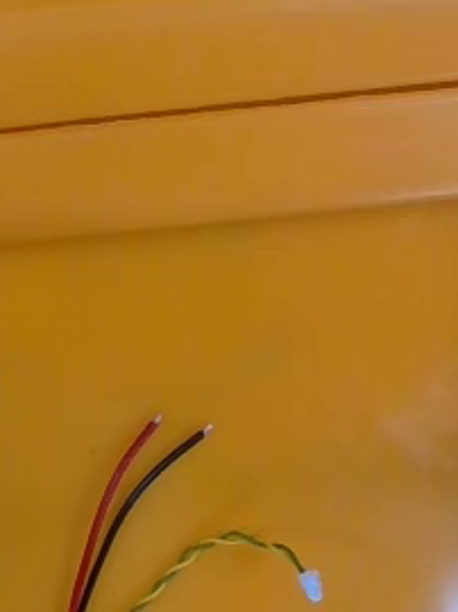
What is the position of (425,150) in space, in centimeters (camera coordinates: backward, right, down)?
(-12.4, 2.6, -2.1)

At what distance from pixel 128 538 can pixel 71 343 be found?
0.051 metres

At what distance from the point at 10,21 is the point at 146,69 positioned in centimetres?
1.8

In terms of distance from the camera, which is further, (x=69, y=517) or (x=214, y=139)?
(x=69, y=517)

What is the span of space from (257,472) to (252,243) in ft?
0.178

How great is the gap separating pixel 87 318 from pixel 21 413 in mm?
27

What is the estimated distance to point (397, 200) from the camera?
126 mm

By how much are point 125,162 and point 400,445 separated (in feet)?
0.387

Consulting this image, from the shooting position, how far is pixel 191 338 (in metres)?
0.197

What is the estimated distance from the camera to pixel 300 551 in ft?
0.711

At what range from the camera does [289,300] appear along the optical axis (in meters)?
0.197

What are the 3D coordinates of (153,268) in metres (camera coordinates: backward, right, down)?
(-0.191, -0.016, -0.008)

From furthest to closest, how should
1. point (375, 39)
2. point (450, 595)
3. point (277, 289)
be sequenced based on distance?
point (450, 595)
point (277, 289)
point (375, 39)

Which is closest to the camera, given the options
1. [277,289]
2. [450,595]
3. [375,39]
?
[375,39]

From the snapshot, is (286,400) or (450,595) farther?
(450,595)

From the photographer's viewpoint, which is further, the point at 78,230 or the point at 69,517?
the point at 69,517

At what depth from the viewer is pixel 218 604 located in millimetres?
218

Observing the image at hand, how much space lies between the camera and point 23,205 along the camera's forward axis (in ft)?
0.393

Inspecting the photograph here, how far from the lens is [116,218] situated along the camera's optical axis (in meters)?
0.122

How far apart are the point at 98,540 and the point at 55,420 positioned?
32 mm

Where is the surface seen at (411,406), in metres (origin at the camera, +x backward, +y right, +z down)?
(-0.209, 0.041, 0.023)

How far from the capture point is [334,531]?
216mm

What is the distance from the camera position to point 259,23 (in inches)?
4.59
